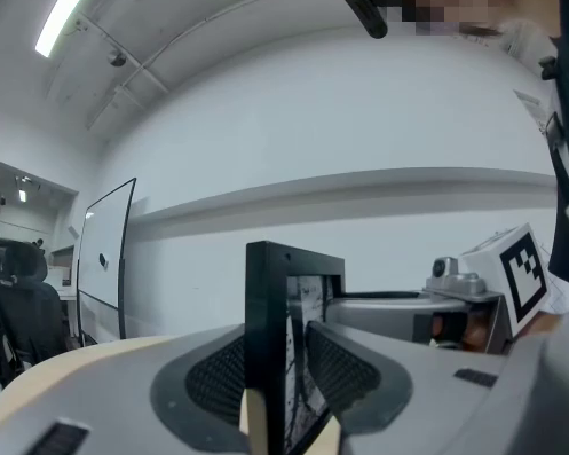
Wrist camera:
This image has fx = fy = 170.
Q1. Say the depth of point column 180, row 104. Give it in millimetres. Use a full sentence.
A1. Point column 180, row 104 sits 1322 mm from the camera.

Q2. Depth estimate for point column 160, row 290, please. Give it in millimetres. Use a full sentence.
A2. Relative to the camera, point column 160, row 290 sits at a depth of 1034 mm.

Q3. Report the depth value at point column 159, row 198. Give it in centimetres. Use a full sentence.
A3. Along the camera's viewing axis, point column 159, row 198 is 103.0 cm out.

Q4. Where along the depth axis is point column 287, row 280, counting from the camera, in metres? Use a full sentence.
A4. The distance between the lens and point column 287, row 280 is 0.101 m.

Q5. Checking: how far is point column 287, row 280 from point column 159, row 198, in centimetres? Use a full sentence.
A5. The segment joining point column 287, row 280 and point column 159, row 198 has a length of 128.6 cm.

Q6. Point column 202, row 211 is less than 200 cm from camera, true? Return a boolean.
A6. True

